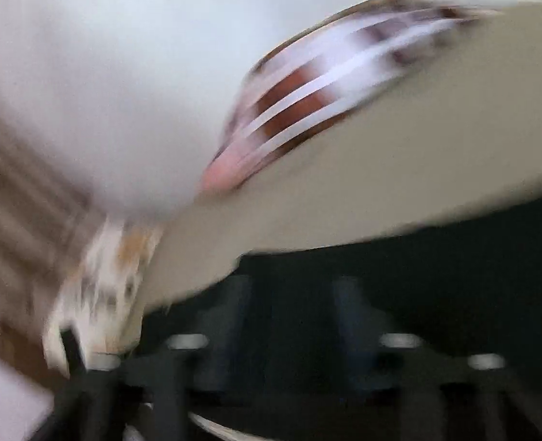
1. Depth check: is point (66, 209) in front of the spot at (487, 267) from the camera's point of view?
no
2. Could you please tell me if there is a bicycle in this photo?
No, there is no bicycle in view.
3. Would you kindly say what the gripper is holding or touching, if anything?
The gripper appears to be at the dark cloth, but the blur makes it unclear whether it is touching it.
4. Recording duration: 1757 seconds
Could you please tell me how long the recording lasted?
1757 seconds
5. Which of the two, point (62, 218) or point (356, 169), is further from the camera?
point (62, 218)
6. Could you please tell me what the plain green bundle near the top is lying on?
It's patterned reddish-brown and white, not plain green; it's on a beige surface.
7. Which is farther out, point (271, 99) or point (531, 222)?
point (271, 99)
